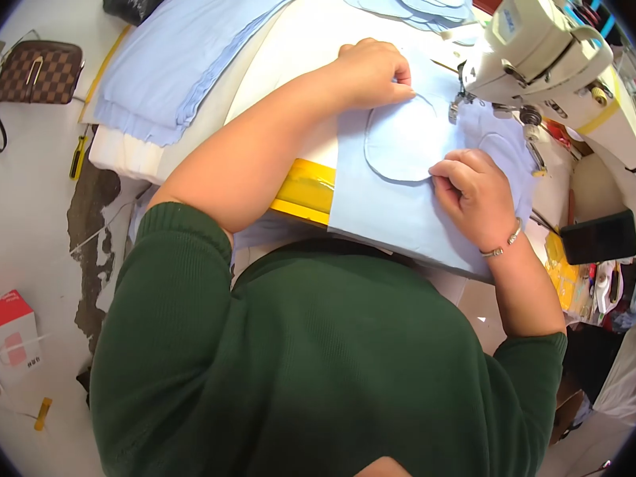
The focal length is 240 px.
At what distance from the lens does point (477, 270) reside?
0.268 m

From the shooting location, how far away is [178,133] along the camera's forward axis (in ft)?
0.876

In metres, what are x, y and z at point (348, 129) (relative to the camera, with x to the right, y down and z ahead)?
(0.037, -0.128, 0.267)

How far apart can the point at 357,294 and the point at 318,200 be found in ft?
0.371

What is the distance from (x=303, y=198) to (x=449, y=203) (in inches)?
6.47

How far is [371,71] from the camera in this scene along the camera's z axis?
18.8cm

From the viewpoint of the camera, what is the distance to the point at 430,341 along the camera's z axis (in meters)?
0.186

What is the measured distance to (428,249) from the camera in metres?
0.272

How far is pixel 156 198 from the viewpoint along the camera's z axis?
0.194 m

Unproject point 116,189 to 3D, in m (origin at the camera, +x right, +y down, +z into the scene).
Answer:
(-0.561, -0.137, 0.498)

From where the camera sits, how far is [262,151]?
0.203m

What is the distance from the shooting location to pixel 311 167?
27.2 cm

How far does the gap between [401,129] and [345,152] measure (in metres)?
0.078

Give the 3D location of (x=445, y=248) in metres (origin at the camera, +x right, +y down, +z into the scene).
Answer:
(0.156, 0.012, 0.269)

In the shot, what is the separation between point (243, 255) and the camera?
44.2cm
